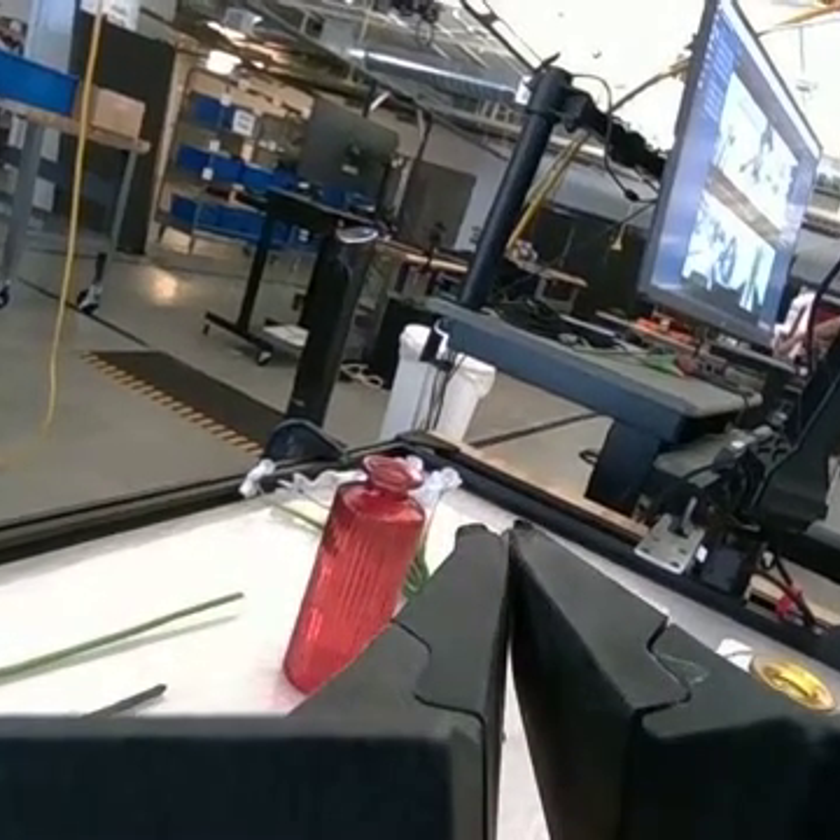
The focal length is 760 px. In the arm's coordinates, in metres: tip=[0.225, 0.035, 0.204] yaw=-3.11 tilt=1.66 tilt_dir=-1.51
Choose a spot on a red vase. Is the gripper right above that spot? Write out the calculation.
Red vase: at (374, 528)
Going straight down, the gripper lands: below the picture
Error right in the picture ≈ -0.008 m
Error up in the picture ≈ 0.263 m
Picture right, in the arm's axes = (cos(yaw), sin(yaw)) = (cos(-3.11), sin(-3.11)) = (-1.000, -0.032)
Picture up, in the arm's axes = (-sin(yaw), cos(yaw)) = (0.032, -1.000)
Move = error right × picture right + error up × picture up = -0.008 × (-1.000, -0.032) + 0.263 × (0.032, -1.000) = (0.016, -0.263) m
Goal = tip + move = (0.225, 0.035) + (0.016, -0.263) = (0.241, -0.228) m
Distance to move = √(0.016² + (-0.263)²) = 0.263 m
Lined up (within 0.02 m)? 0.263 ≥ 0.02, so no
